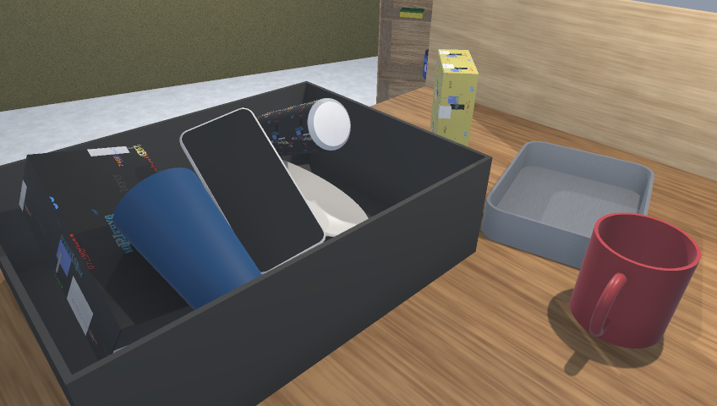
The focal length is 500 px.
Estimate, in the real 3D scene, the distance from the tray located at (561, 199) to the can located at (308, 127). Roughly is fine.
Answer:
I'd say 14 inches.
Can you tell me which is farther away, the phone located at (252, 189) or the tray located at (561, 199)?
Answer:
That would be the tray.
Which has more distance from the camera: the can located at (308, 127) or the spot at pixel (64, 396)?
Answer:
The farther one is the can located at (308, 127).
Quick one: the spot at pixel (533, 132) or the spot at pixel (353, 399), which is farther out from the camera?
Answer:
The spot at pixel (533, 132) lies farther out.
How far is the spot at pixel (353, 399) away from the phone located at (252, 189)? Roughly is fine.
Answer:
Roughly 8 inches.
